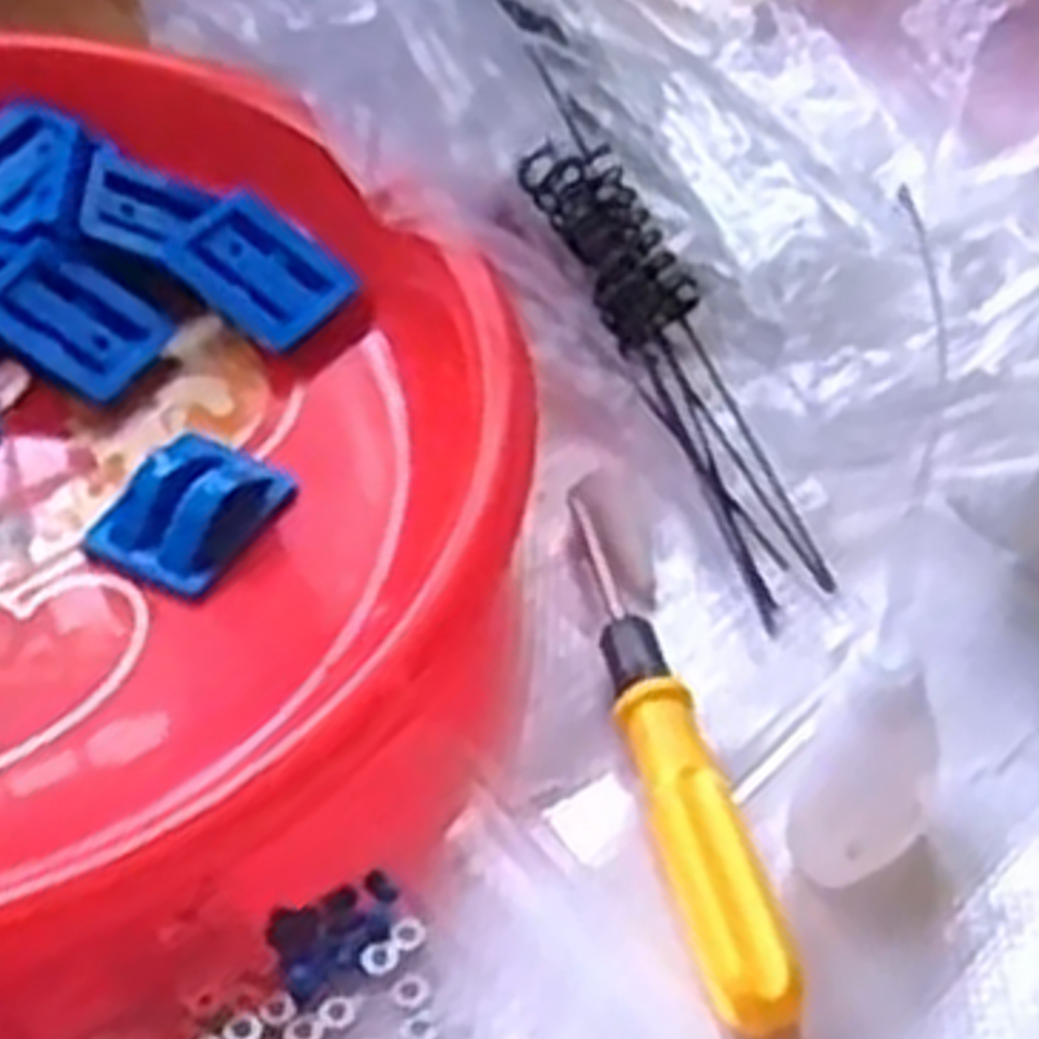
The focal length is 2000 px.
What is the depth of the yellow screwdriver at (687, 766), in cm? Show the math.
Edges: (571, 490), (778, 1038)
Physical span across the line of sight ~ 12.8 cm
Span in pixels = sqrt((778 - 571)**2 + (1038 - 490)**2) = 586 px
Distance from the camera = focal length * physical span / span in pixels = 2000 * 12.8 / 586 = 43.7 cm
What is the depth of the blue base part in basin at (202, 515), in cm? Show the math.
Edges: (242, 450), (136, 582)
Physical span across the line of sight ~ 4.0 cm
Span in pixels = sqrt((242 - 136)**2 + (582 - 450)**2) = 169 px
Distance from the camera = focal length * physical span / span in pixels = 2000 * 4.0 / 169 = 47.3 cm
